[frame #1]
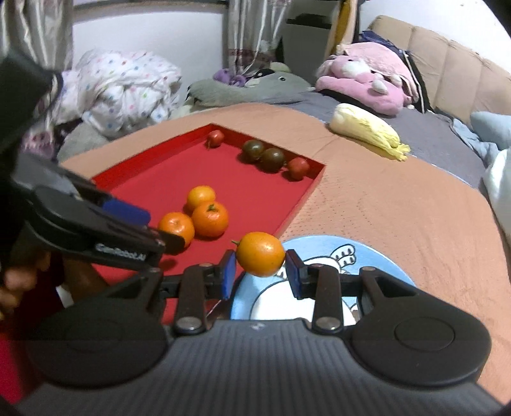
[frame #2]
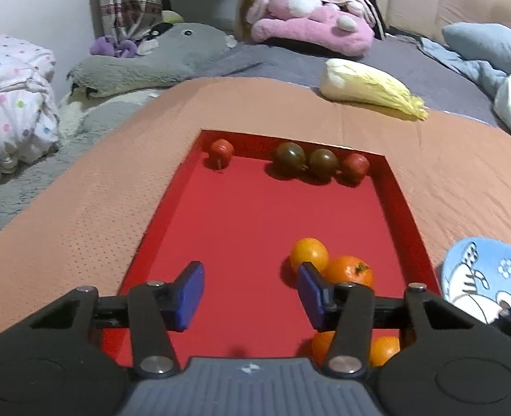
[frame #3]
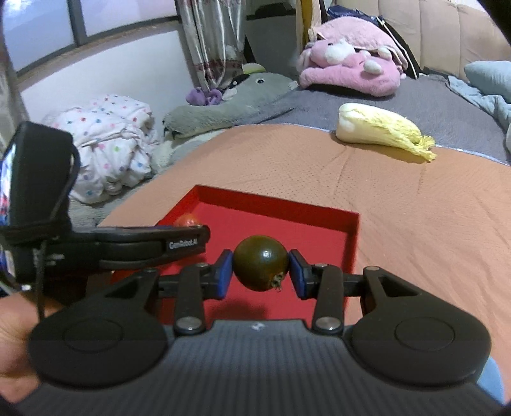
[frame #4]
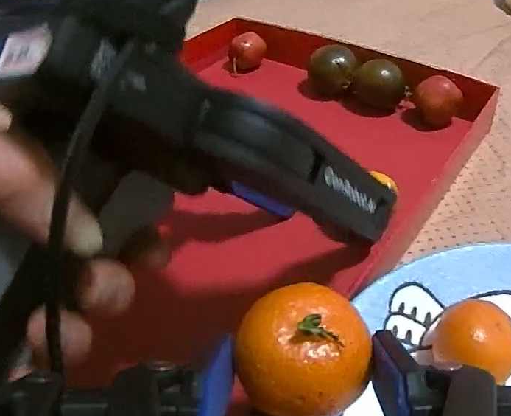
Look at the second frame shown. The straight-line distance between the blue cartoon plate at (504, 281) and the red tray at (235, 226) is 30.7 centimeters.
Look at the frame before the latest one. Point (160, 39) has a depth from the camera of 109.4 centimeters.
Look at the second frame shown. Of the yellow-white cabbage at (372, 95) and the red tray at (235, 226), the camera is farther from the yellow-white cabbage.
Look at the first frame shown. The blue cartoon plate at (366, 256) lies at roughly 24.6 centimeters from the camera.
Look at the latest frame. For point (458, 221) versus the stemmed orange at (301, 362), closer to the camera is the stemmed orange at (301, 362).
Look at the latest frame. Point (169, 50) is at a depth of 14.0 centimeters.
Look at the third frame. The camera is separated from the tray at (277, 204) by 30.9 centimeters.
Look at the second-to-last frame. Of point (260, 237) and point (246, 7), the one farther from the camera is point (246, 7).
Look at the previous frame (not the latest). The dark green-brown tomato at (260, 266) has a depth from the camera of 12.5 centimeters.
